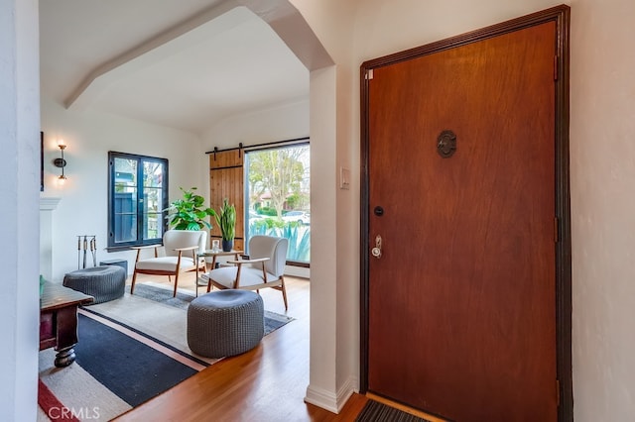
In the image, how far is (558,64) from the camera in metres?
1.22

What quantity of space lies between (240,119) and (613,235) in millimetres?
5112

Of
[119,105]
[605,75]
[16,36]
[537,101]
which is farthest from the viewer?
[119,105]

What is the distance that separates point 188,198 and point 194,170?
2.87ft

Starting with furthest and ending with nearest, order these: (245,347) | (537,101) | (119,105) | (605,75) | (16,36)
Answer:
(119,105) → (245,347) → (537,101) → (605,75) → (16,36)

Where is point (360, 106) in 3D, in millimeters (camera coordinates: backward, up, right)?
(-1702, 616, 254)

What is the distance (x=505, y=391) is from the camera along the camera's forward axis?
1.36 metres

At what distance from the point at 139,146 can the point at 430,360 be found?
5202mm

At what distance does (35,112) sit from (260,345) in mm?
2185

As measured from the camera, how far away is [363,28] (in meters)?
1.72

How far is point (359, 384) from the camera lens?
67.8 inches

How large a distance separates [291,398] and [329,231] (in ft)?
3.32

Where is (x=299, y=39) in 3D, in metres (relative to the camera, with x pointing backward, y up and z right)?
(-1.43, 0.85, -0.09)

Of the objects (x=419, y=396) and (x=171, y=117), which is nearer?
(x=419, y=396)

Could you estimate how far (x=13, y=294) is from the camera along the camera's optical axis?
495 mm

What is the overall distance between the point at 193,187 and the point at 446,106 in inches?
196

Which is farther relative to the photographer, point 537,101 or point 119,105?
point 119,105

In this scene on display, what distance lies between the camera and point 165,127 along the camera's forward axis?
516cm

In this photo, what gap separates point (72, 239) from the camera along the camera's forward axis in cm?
408

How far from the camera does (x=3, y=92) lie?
48cm

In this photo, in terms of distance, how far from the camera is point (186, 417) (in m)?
1.52

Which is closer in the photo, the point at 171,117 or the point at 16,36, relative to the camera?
the point at 16,36

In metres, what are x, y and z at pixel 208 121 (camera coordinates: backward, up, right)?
(-5.29, 1.64, -1.99)
